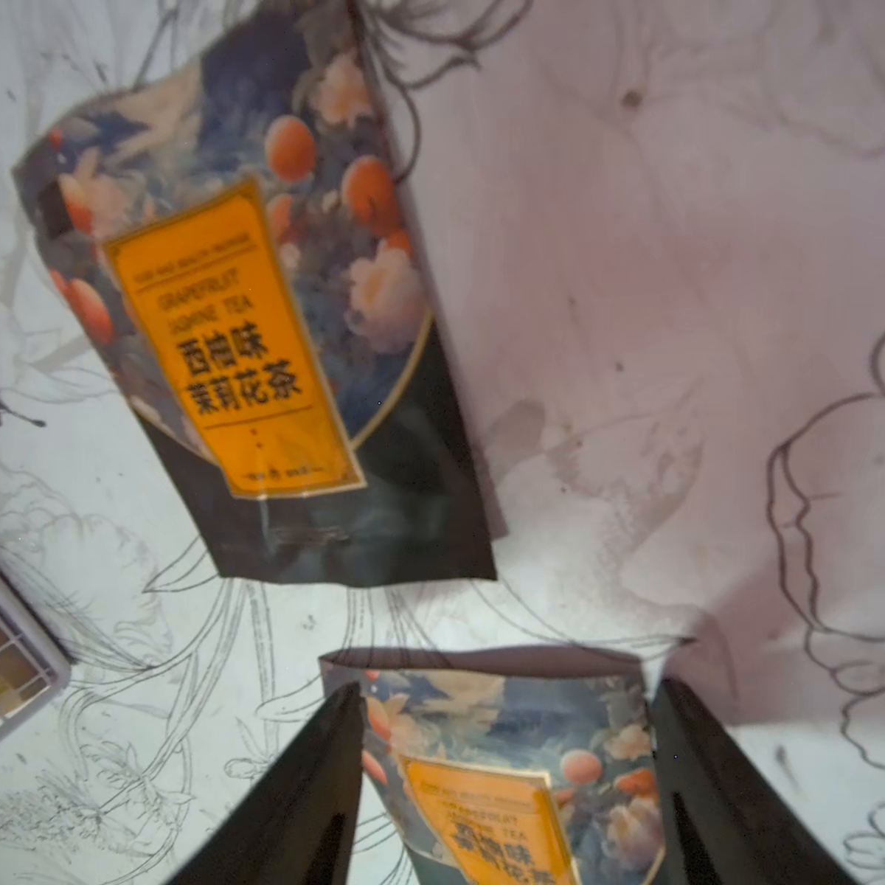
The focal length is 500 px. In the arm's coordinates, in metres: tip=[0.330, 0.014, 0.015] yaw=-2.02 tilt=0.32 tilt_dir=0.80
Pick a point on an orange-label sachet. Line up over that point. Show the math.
Orange-label sachet: at (503, 781)
Going straight down, the gripper lands at: (522, 682)
Gap right in the image ≈ -0.004 m
Gap up in the image ≈ -0.026 m
Image right, in the arm's axes = (cos(yaw), sin(yaw)) = (cos(-2.02), sin(-2.02)) = (-0.434, -0.901)
Image up, in the arm's axes = (-sin(yaw), cos(yaw)) = (0.901, -0.434)
Move = gap right × image right + gap up × image up = -0.004 × (-0.434, -0.901) + (-0.026) × (0.901, -0.434) = (-0.022, 0.015) m
Goal = tip + move = (0.330, 0.014) + (-0.022, 0.015) = (0.308, 0.029) m
Distance to move = √((-0.022)² + 0.015²) = 0.027 m
Lined up to begin with (within 0.02 m)? 0.027 ≥ 0.02, so no
